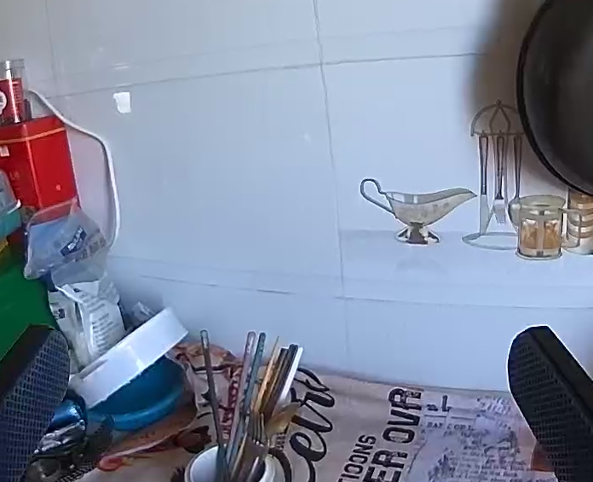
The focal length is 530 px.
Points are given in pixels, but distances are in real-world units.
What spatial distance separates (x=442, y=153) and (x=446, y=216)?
0.072 meters

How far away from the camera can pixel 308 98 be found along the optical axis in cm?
58.6

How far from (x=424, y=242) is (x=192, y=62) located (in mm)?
359

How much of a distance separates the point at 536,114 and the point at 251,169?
34.7 centimetres

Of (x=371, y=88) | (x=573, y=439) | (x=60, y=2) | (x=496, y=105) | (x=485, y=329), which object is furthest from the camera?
(x=60, y=2)

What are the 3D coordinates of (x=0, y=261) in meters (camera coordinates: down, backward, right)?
(0.038, -0.668, -0.421)

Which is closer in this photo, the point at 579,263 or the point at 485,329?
the point at 579,263

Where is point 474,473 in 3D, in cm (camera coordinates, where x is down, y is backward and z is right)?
(28.1, -56.2, 21.1)

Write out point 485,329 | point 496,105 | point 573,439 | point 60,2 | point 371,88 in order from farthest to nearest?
point 60,2 → point 485,329 → point 371,88 → point 496,105 → point 573,439

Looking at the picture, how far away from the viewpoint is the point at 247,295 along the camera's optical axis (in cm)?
72.5

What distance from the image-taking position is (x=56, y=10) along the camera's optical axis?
67.2 centimetres

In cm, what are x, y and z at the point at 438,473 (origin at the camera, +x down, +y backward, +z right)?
(28.1, -57.4, 16.9)

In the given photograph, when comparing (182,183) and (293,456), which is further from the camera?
(182,183)

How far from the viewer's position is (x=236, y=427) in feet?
1.770

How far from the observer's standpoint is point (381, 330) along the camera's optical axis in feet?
2.185

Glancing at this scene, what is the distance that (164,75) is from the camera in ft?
2.114

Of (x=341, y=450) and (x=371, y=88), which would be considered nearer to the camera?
(x=371, y=88)

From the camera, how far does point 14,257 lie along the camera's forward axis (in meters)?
0.678

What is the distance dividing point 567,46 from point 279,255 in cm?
43.0

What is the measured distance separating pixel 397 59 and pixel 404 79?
0.91 inches

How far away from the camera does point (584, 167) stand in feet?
1.457

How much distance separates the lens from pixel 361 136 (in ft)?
1.901

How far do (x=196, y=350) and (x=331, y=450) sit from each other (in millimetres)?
229
